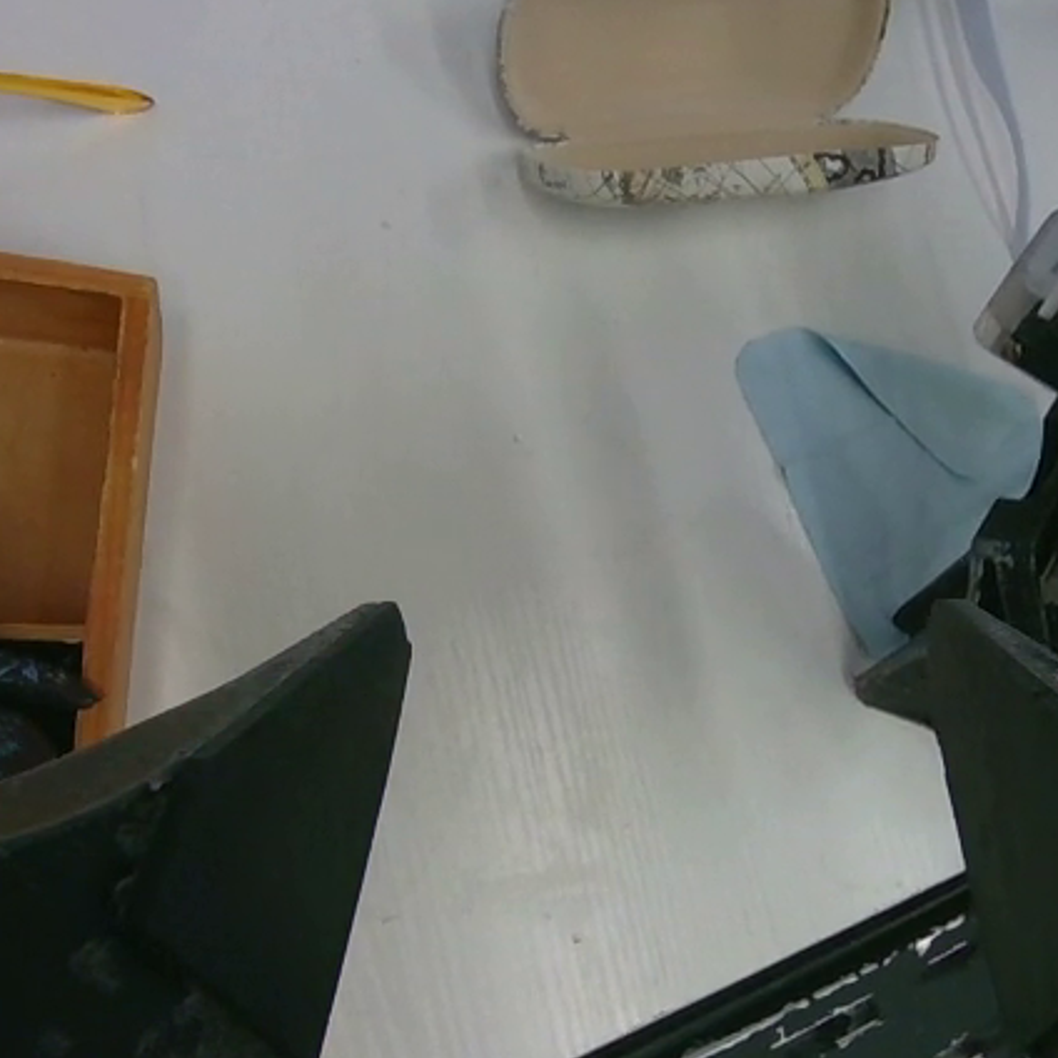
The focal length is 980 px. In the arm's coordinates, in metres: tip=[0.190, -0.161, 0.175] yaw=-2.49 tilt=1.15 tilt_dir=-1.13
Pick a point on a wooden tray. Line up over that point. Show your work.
Wooden tray: at (8, 368)
Going straight down, the gripper lands at: (431, 673)
Offset right in the image ≈ -0.118 m
Offset up in the image ≈ 0.078 m
Image right, in the arm's axes = (cos(yaw), sin(yaw)) = (cos(-2.49), sin(-2.49)) = (-0.795, -0.606)
Image up, in the arm's axes = (-sin(yaw), cos(yaw)) = (0.606, -0.795)
Move = offset right × image right + offset up × image up = -0.118 × (-0.795, -0.606) + 0.078 × (0.606, -0.795) = (0.141, 0.009) m
Goal = tip + move = (0.190, -0.161) + (0.141, 0.009) = (0.331, -0.152) m
Length of the move = √(0.141² + 0.009²) = 0.141 m
Lined up to begin with (within 0.02 m)? 0.141 ≥ 0.02, so no
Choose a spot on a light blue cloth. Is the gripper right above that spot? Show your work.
Light blue cloth: at (897, 447)
Going straight down, the gripper lands at: (431, 673)
Offset right in the image ≈ 0.179 m
Offset up in the image ≈ 0.091 m
Image right, in the arm's axes = (cos(yaw), sin(yaw)) = (cos(-2.49), sin(-2.49)) = (-0.795, -0.606)
Image up, in the arm's axes = (-sin(yaw), cos(yaw)) = (0.606, -0.795)
Move = offset right × image right + offset up × image up = 0.179 × (-0.795, -0.606) + 0.091 × (0.606, -0.795) = (-0.087, -0.181) m
Goal = tip + move = (0.190, -0.161) + (-0.087, -0.181) = (0.103, -0.342) m
Length of the move = √((-0.087)² + (-0.181)²) = 0.201 m
Lined up (within 0.02 m)? 0.201 ≥ 0.02, so no
